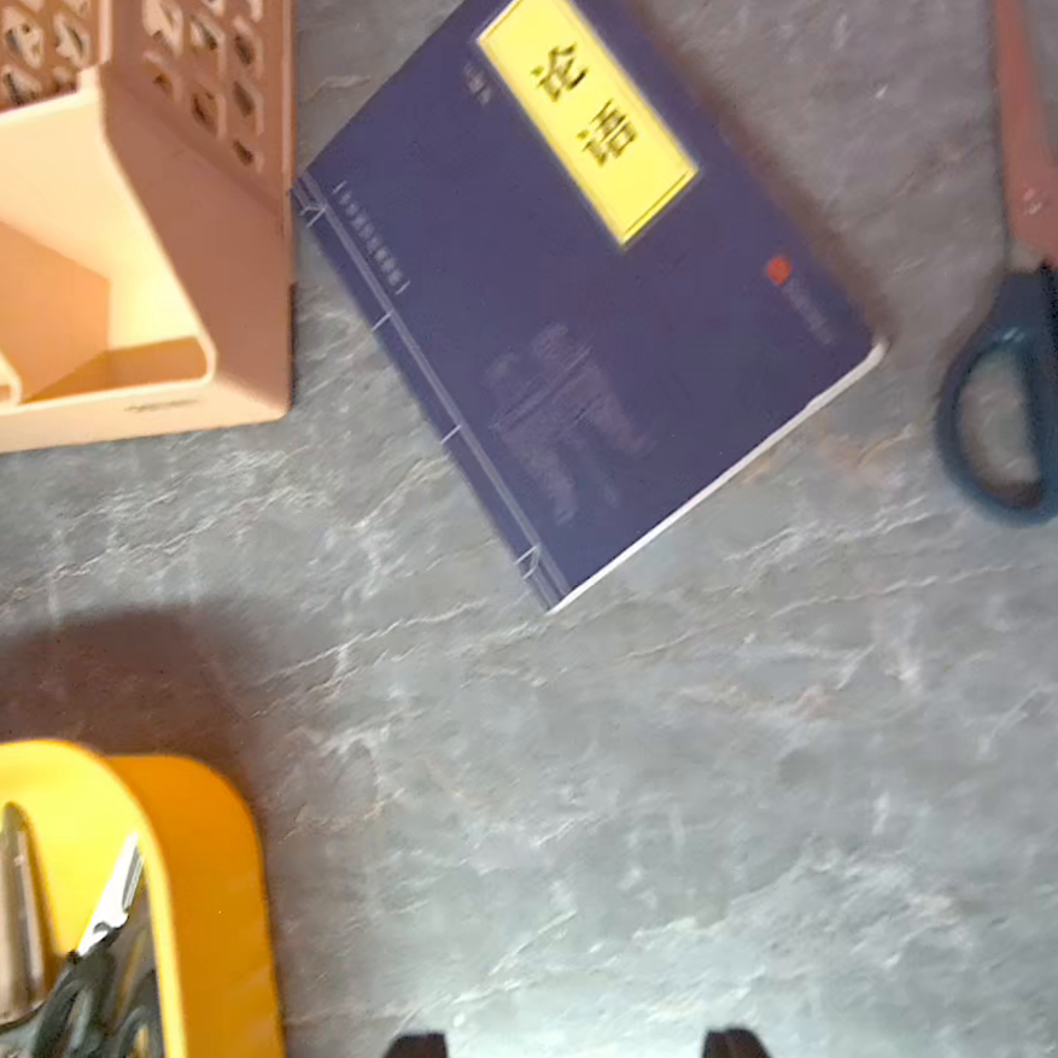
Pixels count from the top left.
the dark blue book physical width	5.1 inches.
the dark blue book tip-to-tip length	7.3 inches.
distance camera to the dark blue book	10.6 inches.
distance from camera to the yellow label	10.6 inches.
